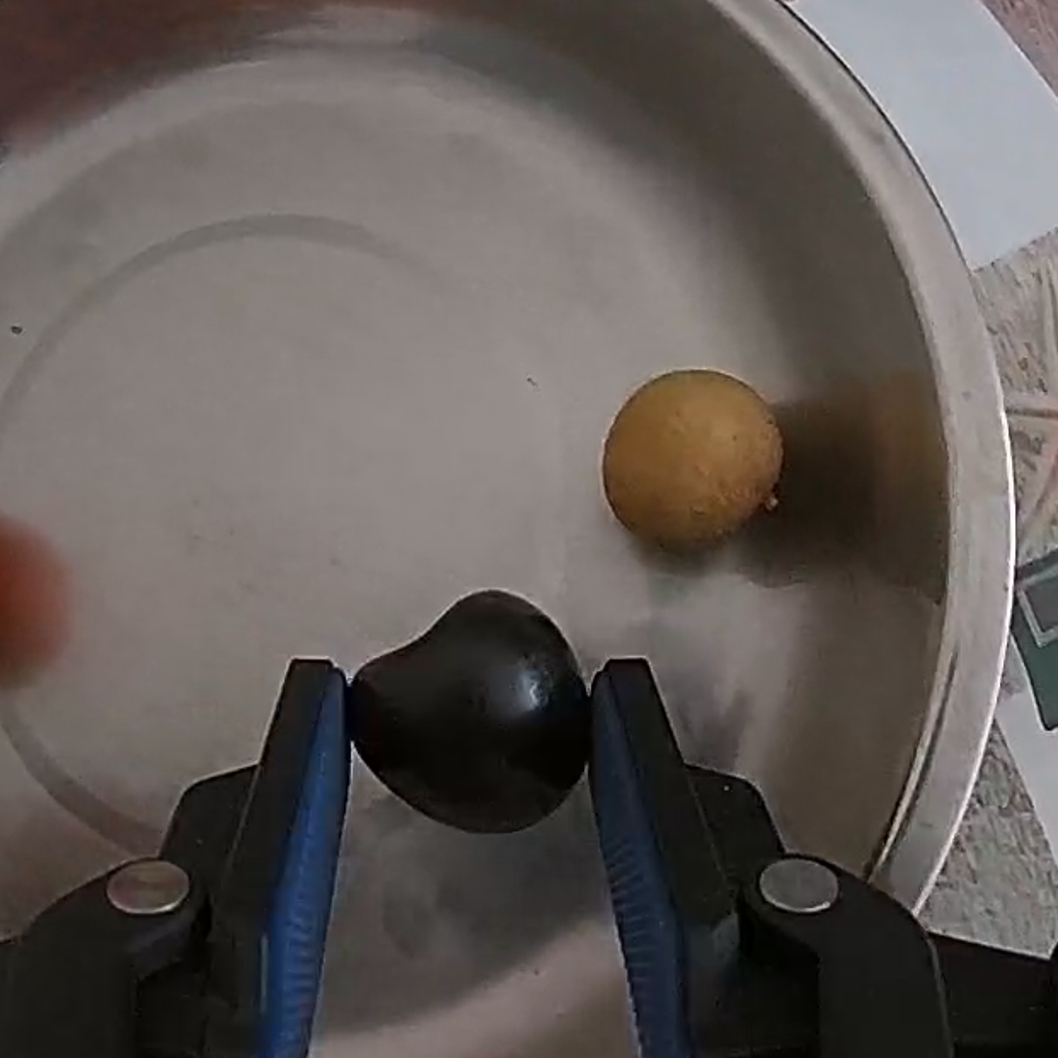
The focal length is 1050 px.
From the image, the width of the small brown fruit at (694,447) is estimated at 25 mm.
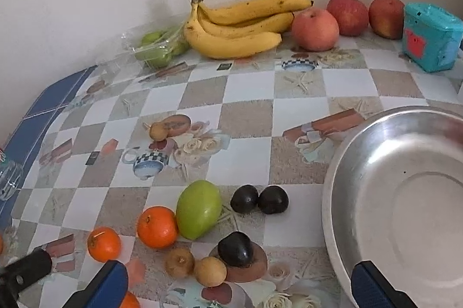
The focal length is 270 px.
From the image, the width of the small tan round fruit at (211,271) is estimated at 26 mm.
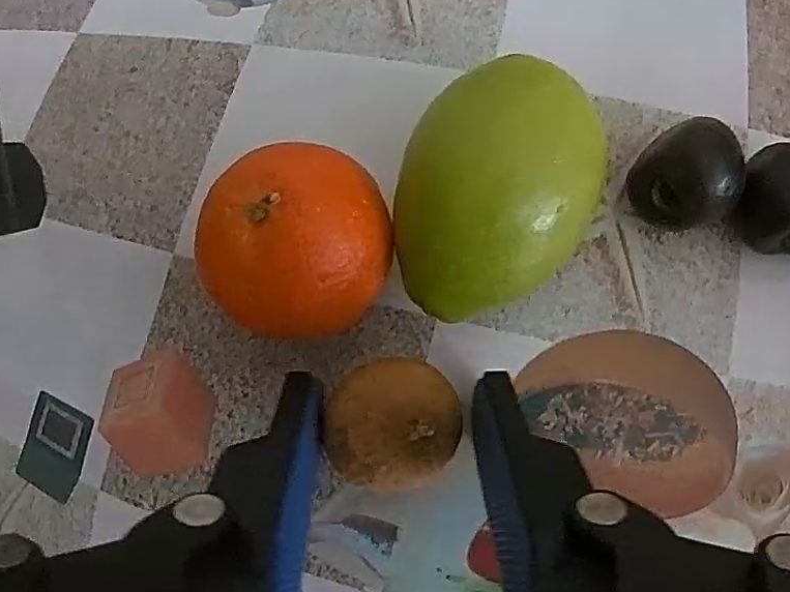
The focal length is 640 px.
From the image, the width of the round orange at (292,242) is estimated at 38 mm.
